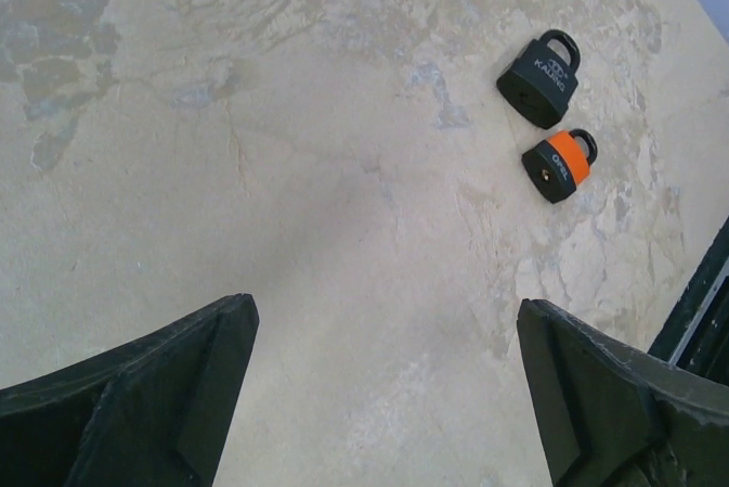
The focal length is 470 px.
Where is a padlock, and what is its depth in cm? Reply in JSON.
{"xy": [538, 82], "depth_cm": 34.7}
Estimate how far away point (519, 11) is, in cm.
39.4
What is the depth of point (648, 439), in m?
0.070
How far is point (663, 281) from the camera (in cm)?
40.0
